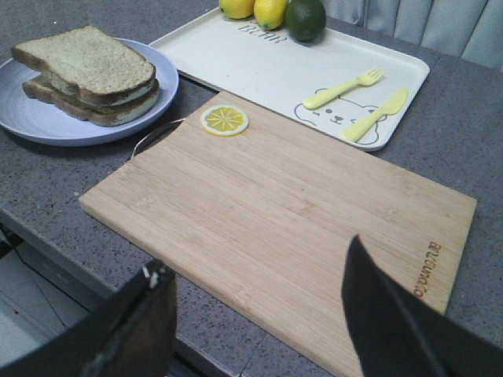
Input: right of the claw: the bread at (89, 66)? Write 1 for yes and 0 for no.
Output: 0
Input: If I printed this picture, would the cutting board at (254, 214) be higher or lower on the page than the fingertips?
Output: higher
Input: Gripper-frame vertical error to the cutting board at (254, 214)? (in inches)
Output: 3.6 inches down
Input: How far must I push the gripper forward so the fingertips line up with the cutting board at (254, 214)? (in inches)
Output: 9.5 inches
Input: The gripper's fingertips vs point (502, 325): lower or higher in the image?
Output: higher
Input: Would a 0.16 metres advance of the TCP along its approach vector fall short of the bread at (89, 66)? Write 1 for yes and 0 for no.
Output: 1
